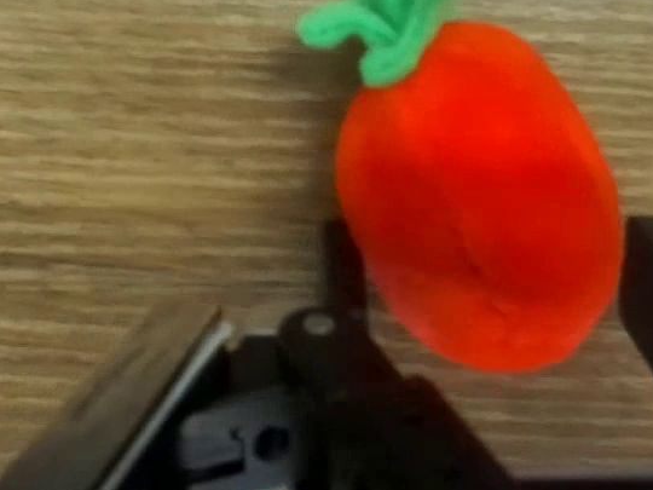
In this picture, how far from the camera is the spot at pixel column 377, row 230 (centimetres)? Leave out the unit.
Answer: 15.7
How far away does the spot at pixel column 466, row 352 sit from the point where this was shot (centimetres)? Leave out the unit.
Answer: 15.9
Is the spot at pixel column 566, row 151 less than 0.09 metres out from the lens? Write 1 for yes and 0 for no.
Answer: 0
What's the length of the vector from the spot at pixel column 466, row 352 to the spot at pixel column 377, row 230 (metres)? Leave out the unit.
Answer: 0.027
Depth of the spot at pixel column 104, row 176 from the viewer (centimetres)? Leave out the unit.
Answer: 17.1
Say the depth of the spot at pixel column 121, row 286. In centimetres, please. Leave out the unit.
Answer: 17.6
